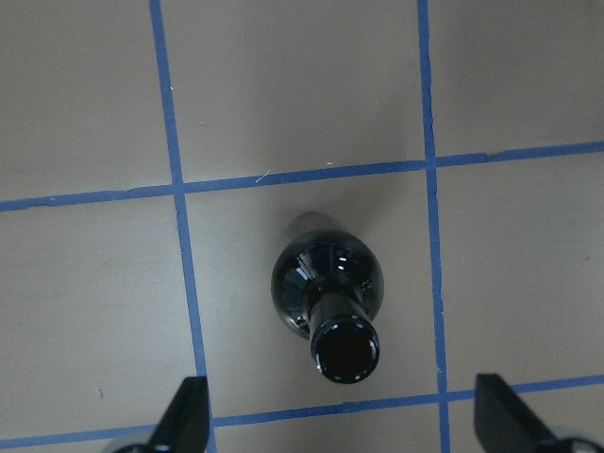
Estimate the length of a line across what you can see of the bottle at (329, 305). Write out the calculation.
True size ≈ 6.5 cm
Edge pixels: (274, 302), (378, 308)
Size in pixels = √((378 - 274)² + (308 - 302)²) = 104 px
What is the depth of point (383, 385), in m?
0.443
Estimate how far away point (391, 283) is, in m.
0.430
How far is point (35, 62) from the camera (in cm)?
39.4
